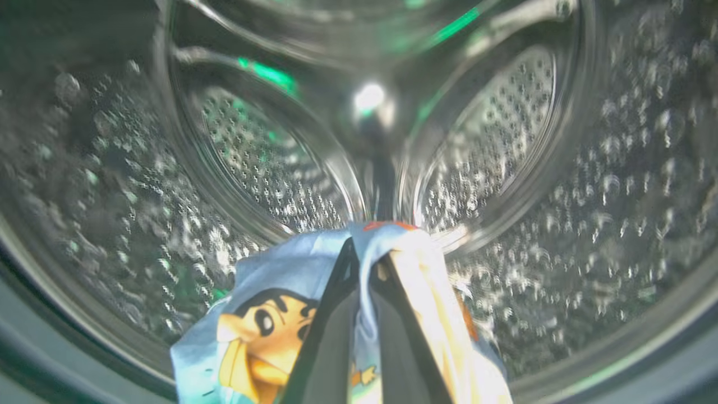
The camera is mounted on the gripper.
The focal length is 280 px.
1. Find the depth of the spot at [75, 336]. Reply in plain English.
It's about 12.8 centimeters away.
